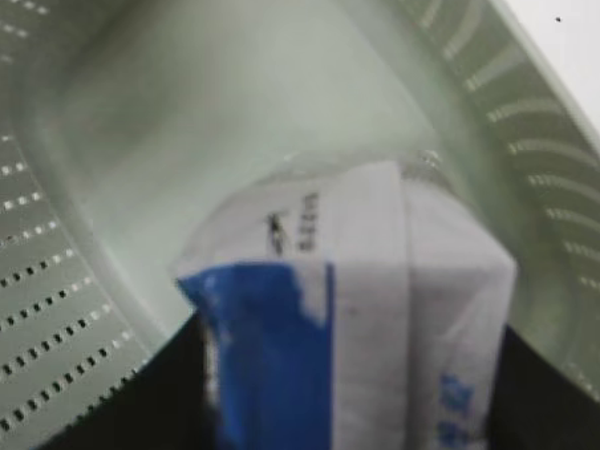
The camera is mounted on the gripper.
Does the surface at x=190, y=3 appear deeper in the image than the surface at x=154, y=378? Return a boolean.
true
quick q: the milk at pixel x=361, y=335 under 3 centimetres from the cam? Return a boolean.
false
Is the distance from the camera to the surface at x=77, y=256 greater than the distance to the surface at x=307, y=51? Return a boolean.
true
